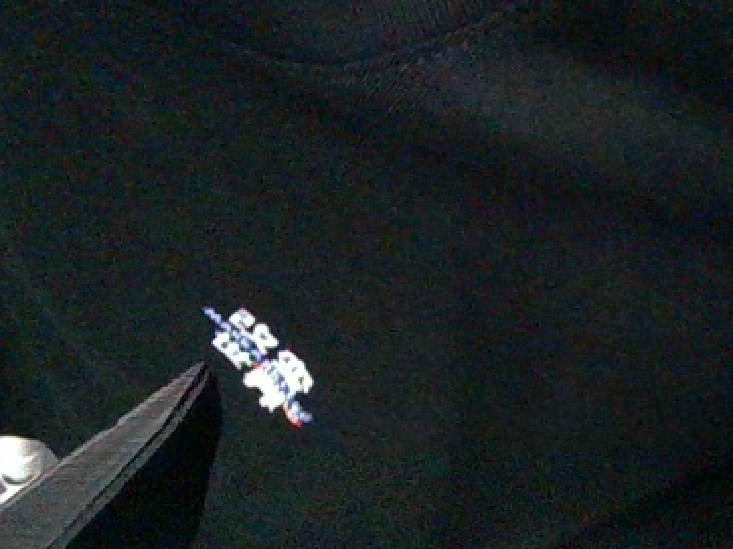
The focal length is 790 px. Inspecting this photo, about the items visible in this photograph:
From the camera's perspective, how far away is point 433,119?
0.407 feet

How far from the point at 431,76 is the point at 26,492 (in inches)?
3.00

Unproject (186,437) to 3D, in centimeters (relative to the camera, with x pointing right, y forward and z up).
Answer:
(-2.0, 9.3, -1.8)

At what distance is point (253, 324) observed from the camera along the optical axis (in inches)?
8.66

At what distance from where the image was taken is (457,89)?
11.7 centimetres

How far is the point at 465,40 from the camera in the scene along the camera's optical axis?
0.112m

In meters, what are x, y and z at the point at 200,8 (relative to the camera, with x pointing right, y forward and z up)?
(-0.028, 0.139, 0.046)

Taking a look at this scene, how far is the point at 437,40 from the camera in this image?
4.47 inches

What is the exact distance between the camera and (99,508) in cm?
7.6

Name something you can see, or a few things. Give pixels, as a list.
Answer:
- black T-shirt (483, 164)

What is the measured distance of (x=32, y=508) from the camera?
0.251 feet

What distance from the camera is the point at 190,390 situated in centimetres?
9.6
